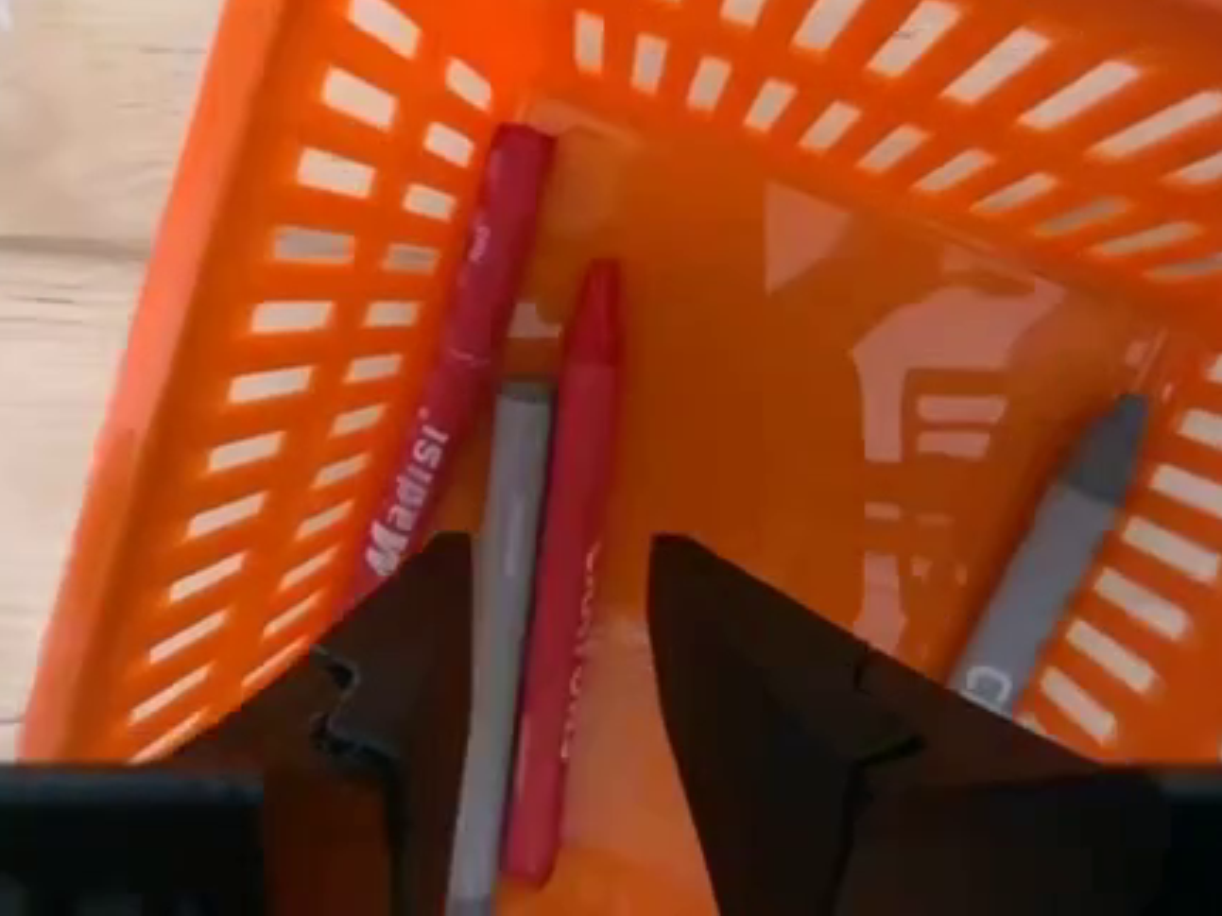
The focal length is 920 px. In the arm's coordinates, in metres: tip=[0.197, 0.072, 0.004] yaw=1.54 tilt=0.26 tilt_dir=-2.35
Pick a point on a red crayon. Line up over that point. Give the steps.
Red crayon: at (582, 460)
Spot straight below the gripper: (582, 541)
Offset right in the image ≈ 0.001 m
Offset up in the image ≈ 0.011 m
Image right, in the arm's axes = (cos(yaw), sin(yaw)) = (cos(1.54), sin(1.54)) = (0.031, 1.000)
Image up, in the arm's axes = (-sin(yaw), cos(yaw)) = (-1.000, 0.031)
Move = offset right × image right + offset up × image up = 0.001 × (0.031, 1.000) + 0.011 × (-1.000, 0.031) = (-0.011, 0.001) m
New position = tip + move = (0.197, 0.072) + (-0.011, 0.001) = (0.186, 0.073) m
Distance to move = √((-0.011)² + 0.001²) = 0.011 m
Already lined up (within 0.02 m)? 0.011 < 0.02, so yes
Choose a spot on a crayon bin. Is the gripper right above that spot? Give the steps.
Crayon bin: at (979, 131)
Spot straight below the gripper: (582, 541)
Offset right in the image ≈ 0.040 m
Offset up in the image ≈ 0.049 m
Image right, in the arm's axes = (cos(yaw), sin(yaw)) = (cos(1.54), sin(1.54)) = (0.031, 1.000)
Image up, in the arm's axes = (-sin(yaw), cos(yaw)) = (-1.000, 0.031)
Move = offset right × image right + offset up × image up = 0.040 × (0.031, 1.000) + 0.049 × (-1.000, 0.031) = (-0.048, 0.042) m
New position = tip + move = (0.197, 0.072) + (-0.048, 0.042) = (0.149, 0.114) m
Distance to move = √((-0.048)² + 0.042²) = 0.064 m
Lined up (within 0.02 m)? 0.064 ≥ 0.02, so no
